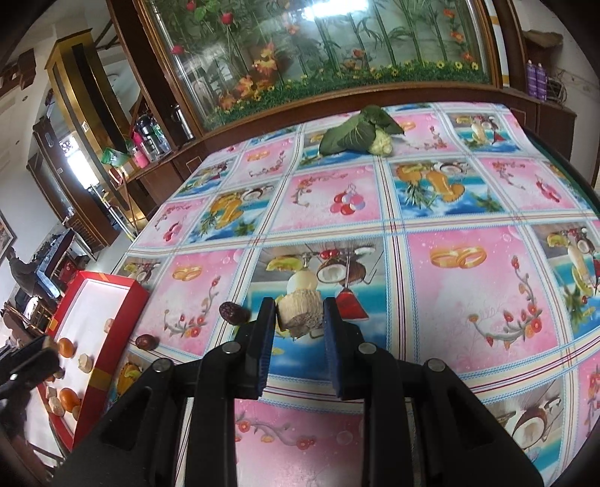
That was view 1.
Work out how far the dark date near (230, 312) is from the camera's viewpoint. around 7.1 inches
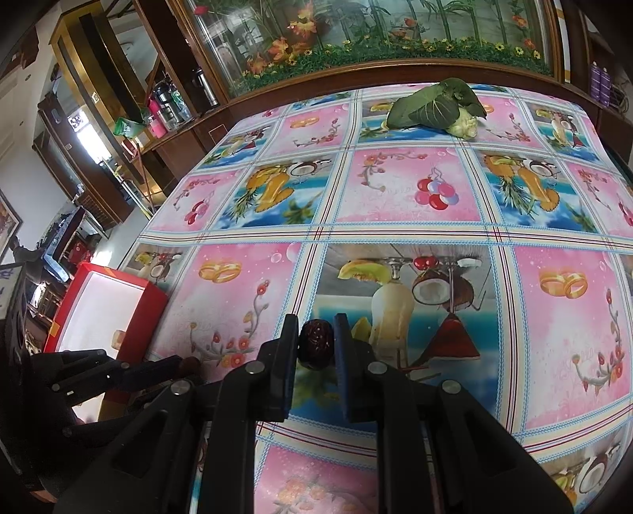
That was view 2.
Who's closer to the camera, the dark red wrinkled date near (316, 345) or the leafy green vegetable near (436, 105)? the dark red wrinkled date
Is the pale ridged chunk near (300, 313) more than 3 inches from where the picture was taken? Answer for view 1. yes
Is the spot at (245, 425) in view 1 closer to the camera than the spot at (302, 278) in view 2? yes
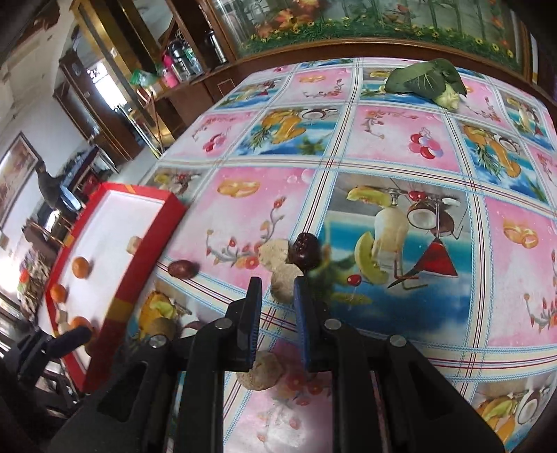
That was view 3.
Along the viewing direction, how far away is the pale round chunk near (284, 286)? around 5.3 inches
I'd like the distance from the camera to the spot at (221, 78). around 43.7 inches
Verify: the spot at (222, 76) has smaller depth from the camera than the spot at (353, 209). no
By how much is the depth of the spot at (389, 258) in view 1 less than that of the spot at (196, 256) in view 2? 2.3 inches
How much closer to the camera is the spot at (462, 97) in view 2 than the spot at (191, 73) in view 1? 32.0 inches
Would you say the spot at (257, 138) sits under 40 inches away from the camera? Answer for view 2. yes
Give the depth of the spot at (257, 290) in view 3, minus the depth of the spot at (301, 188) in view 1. -8.2 inches
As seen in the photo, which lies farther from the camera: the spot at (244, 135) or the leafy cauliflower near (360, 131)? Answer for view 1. the spot at (244, 135)
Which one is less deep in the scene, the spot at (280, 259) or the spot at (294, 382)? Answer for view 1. the spot at (294, 382)
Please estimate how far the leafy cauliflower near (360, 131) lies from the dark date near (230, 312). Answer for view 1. around 11.8 inches
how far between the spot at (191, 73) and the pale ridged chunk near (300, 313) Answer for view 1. around 61.7 inches
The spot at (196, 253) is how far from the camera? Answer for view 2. around 9.6 inches
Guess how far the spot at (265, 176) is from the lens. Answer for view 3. around 8.6 inches
